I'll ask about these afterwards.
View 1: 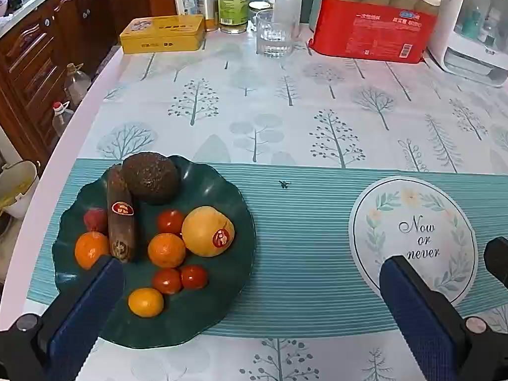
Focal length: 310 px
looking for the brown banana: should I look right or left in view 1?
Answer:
left
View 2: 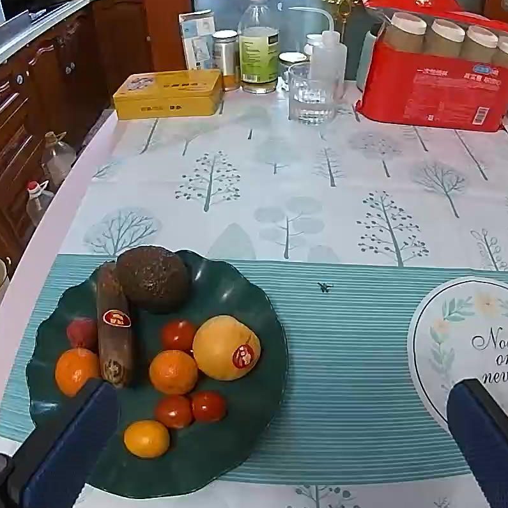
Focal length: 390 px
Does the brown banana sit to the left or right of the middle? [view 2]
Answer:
left
